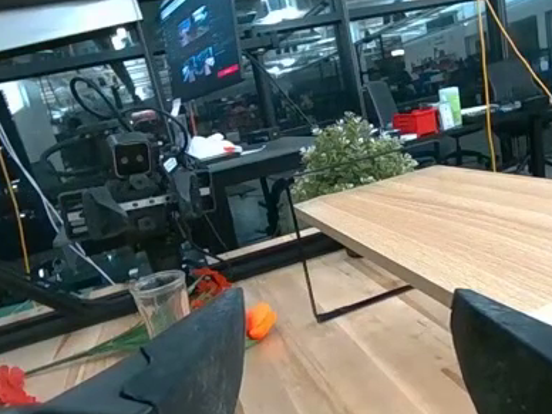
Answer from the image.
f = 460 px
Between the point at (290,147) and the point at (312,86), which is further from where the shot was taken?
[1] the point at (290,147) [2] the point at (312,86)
2
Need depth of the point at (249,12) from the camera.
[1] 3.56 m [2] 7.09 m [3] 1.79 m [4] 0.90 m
1
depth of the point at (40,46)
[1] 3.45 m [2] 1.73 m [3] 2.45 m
1
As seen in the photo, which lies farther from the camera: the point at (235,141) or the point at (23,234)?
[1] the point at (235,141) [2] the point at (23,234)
2
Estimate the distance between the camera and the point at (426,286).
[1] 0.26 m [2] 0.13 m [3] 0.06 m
1
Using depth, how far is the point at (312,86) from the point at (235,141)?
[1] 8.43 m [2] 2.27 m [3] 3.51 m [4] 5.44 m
2
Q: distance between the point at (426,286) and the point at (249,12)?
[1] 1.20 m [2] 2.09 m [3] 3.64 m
3
